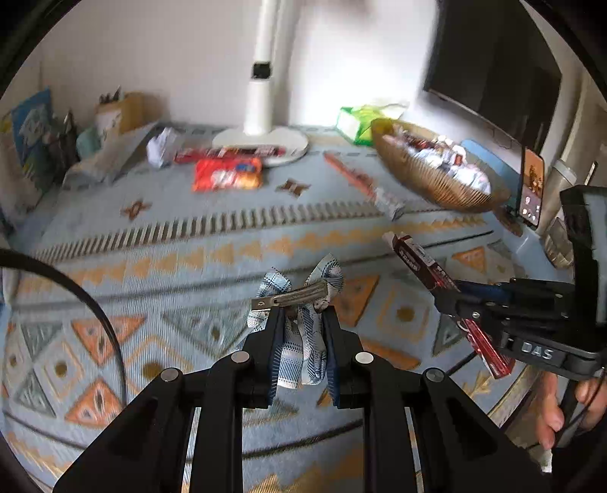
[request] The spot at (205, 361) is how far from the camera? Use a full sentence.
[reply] By my estimate, the spot at (205, 361) is 13.3 centimeters from the camera.
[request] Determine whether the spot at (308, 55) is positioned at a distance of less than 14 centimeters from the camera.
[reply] nope
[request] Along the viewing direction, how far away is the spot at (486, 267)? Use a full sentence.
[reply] The range from the camera to the spot at (486, 267) is 23.2 centimeters.
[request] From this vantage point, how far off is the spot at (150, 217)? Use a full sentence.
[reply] From where the picture was taken, the spot at (150, 217) is about 21.6 centimeters away.
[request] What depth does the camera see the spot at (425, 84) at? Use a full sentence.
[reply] The camera is separated from the spot at (425, 84) by 35.6 centimeters.
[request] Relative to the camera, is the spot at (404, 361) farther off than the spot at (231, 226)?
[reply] nope
